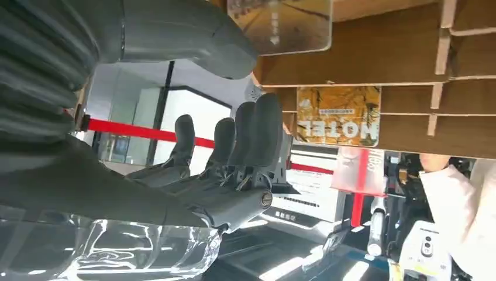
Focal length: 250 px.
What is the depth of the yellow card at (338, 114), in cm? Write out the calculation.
True size ≈ 5.4 cm
Edge pixels: (296, 113), (380, 116)
Size in pixels = √((380 - 296)² + (116 - 113)²) = 84 px
Distance = focal length · true size / size in pixels = 250 · 5.4 / 84 = 16.1 cm
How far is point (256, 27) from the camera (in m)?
0.124
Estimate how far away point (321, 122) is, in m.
0.174
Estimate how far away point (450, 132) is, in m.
0.154
